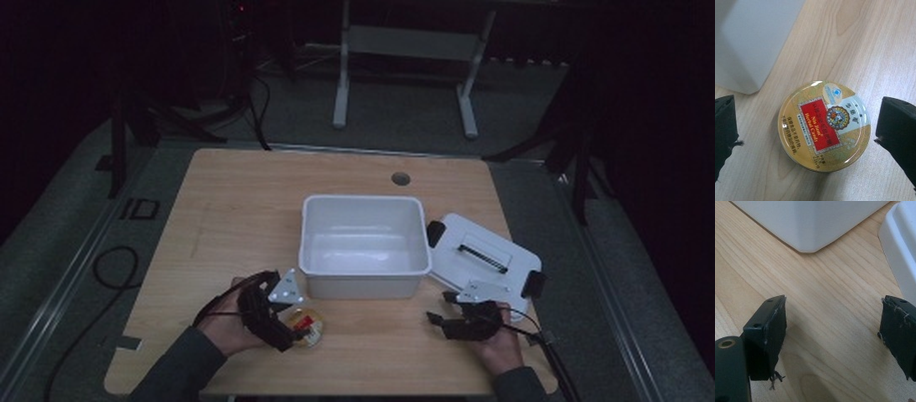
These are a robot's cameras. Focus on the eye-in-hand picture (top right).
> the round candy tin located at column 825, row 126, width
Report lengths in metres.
0.067
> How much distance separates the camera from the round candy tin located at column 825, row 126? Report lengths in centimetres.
13.5
